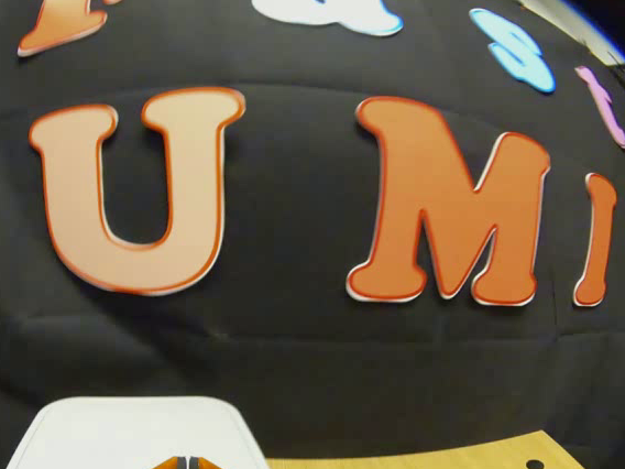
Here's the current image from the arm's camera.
Operator: how far away is point (338, 83) from the camera in this shot
Robot: ~49.2 centimetres
Operator: the camera and point (39, 288) less than 20 centimetres apart?
Robot: no
Operator: Could you estimate how far point (155, 318) is from the camera?
Robot: ~47.7 centimetres
Operator: From point (39, 288), how far is point (338, 83)?
Robot: ~59.3 centimetres
Operator: Determine whether point (346, 303) is positioned at a distance of less than 37 centimetres from the camera.
Robot: no
